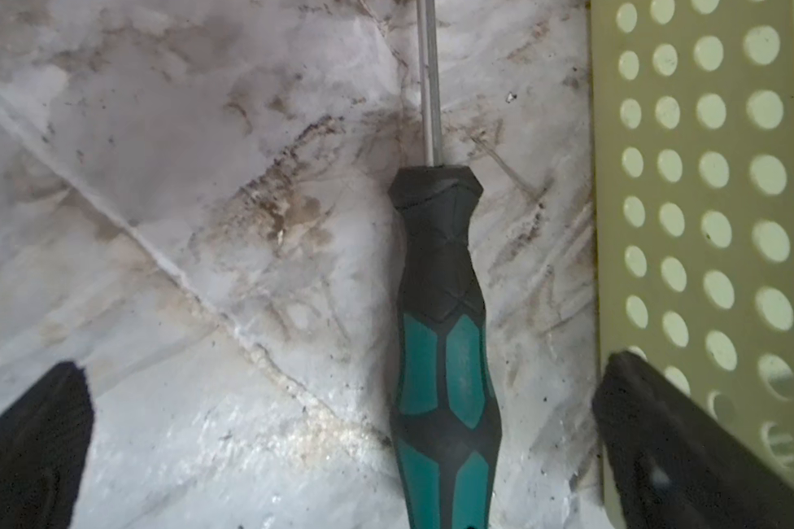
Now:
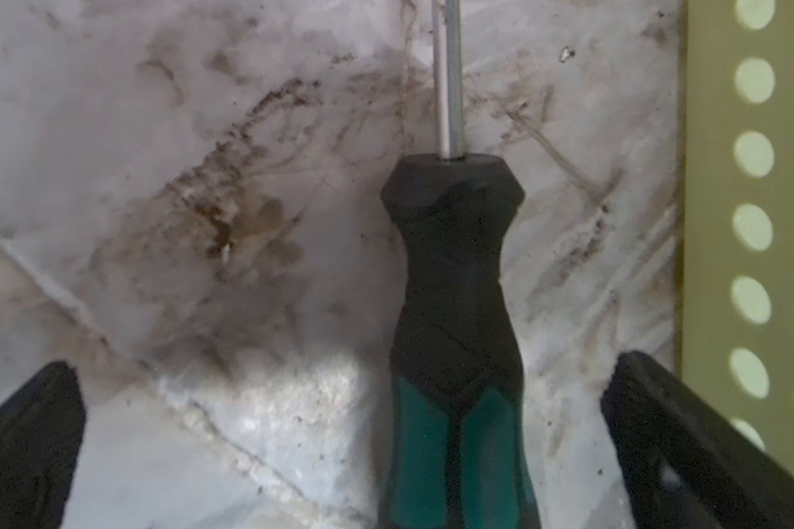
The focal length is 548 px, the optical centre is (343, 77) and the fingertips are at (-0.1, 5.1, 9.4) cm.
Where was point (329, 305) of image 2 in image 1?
[351, 274]
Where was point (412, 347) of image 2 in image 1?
[411, 293]
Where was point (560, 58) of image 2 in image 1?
[506, 99]
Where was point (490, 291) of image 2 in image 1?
[463, 255]
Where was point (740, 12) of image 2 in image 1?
[621, 68]
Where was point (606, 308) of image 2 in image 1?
[544, 277]
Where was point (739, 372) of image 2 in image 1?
[631, 312]
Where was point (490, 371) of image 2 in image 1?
[464, 307]
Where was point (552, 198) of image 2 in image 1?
[504, 198]
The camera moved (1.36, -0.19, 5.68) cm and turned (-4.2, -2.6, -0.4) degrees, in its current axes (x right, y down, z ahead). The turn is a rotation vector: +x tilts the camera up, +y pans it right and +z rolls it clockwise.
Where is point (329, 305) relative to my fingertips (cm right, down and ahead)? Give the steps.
Match in image 1: (351, 274)
Lens distortion: small
With the camera's turn undone = (351, 274) rotated by (4.2, 2.6, 0.4) degrees = (374, 230)
Parallax in y = 230 - 305 = -75 px
Pixels from centre = 230 - 77 = 153 px
Depth = (focal length × move down - pixels from centre × move ahead) / parallax = (548 × (-0.19) - 153 × 5.68) / (-75) = (-104.12 - 869.04) / (-75) = -973.16 / (-75) = 13.0 cm
Right of the camera ≈ -0.3 cm
Down from the camera ≈ 5.0 cm
From the fingertips = (right, down, depth) - fingertips = (-0.3, 5.0, 13.0) - (-0.1, 5.1, 9.4) = (-0.2, -0.1, 3.6) cm
Would closing now pinch that exact spot? no
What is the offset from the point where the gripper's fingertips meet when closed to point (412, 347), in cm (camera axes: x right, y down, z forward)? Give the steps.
Match in image 1: (411, 293)
Lens distortion: small
With the camera's turn undone = (411, 293) rotated by (4.2, 2.6, 0.4) degrees = (433, 250)
Parallax in y = 250 - 347 = -97 px
Pixels from centre = 250 - 77 = 173 px
Depth = (focal length × move down - pixels from centre × move ahead) / parallax = (548 × (-0.19) - 173 × 5.68) / (-97) = (-104.12 - 982.64) / (-97) = -1086.76 / (-97) = 11.2 cm
Right of the camera ≈ 1.4 cm
Down from the camera ≈ 5.1 cm
From the fingertips = (right, down, depth) - fingertips = (1.4, 5.1, 11.2) - (-0.1, 5.1, 9.4) = (1.5, 0.0, 1.8) cm
Would closing now pinch that exact spot? no
